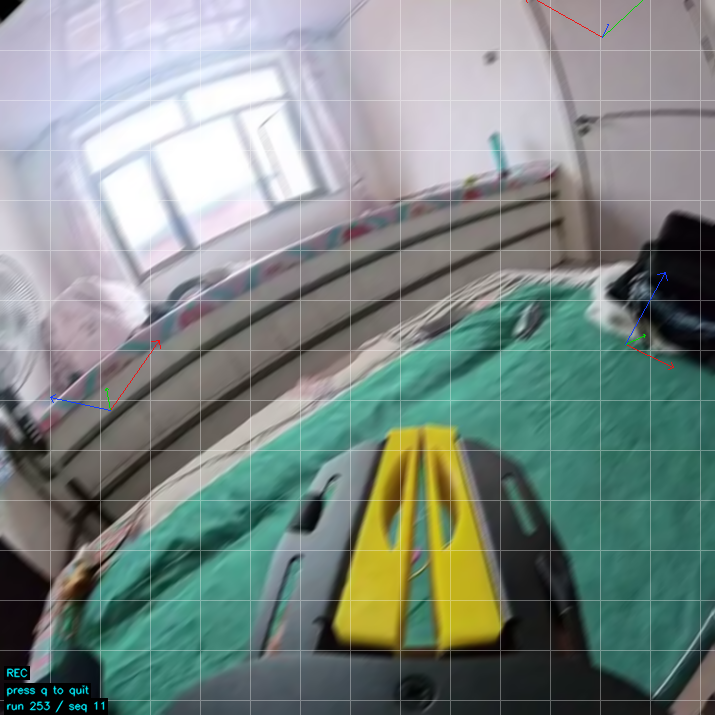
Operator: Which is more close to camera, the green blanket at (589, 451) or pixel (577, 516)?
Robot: pixel (577, 516)
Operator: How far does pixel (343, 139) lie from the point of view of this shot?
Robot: about 3.42 metres
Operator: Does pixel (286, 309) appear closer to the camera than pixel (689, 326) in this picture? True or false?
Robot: false
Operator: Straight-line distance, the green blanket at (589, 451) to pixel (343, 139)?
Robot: about 3.99 metres
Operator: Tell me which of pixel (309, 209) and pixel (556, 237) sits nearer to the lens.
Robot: pixel (556, 237)
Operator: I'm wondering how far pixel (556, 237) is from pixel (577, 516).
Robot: about 2.62 metres
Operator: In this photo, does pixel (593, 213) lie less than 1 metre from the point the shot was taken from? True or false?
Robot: false
